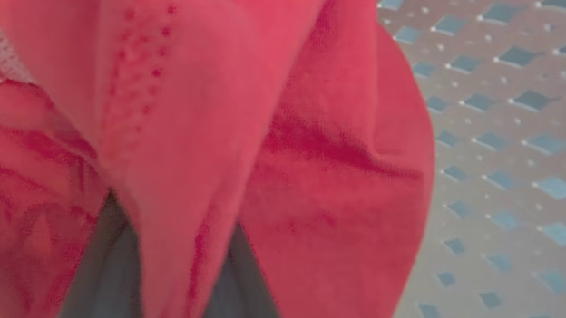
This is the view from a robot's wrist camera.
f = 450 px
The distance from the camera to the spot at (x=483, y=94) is 14.1 centimeters.
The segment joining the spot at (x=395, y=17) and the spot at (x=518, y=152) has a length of 5.2 centimeters.
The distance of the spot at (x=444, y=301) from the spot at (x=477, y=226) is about 2.6 centimeters.
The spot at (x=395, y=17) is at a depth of 14.4 centimeters.
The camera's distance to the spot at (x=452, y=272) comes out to 16.0 centimeters.
